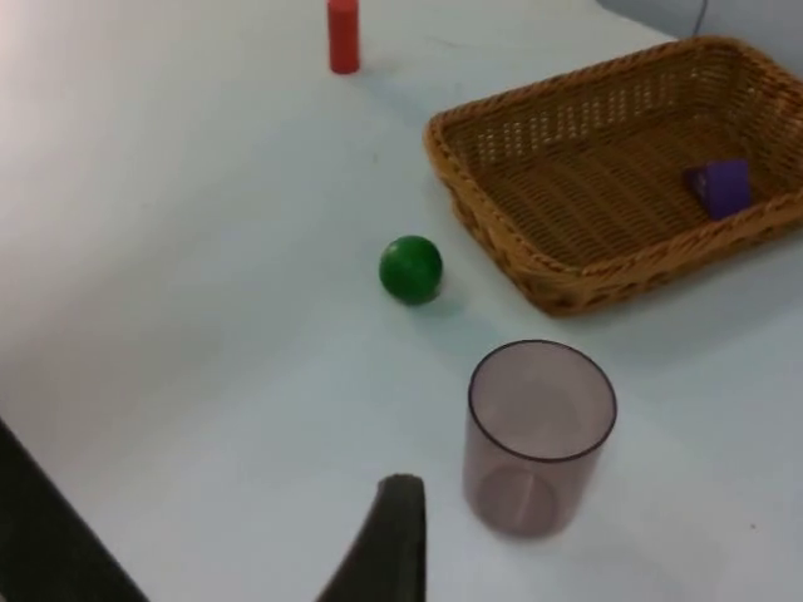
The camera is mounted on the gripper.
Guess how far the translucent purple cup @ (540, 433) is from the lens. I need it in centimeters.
Measured from the camera, the translucent purple cup @ (540, 433) is 41.3 centimeters away.
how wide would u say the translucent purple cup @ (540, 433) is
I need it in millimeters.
The real width of the translucent purple cup @ (540, 433) is roughly 63 millimeters.
